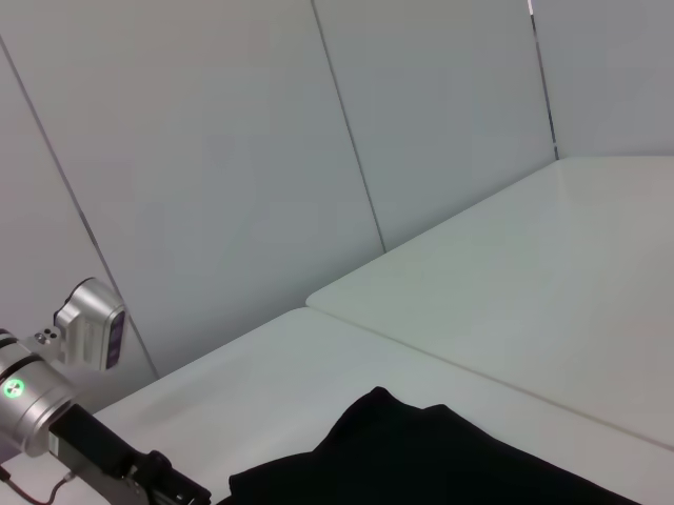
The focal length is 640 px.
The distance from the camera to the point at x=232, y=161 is 89 cm.
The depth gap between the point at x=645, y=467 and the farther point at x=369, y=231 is 57 cm.
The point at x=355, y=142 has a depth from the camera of 97 cm.
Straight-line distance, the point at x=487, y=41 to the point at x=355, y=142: 29 cm.
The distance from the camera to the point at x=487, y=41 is 105 cm.
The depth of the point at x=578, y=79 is 107 cm.
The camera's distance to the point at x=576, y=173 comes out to 108 cm.
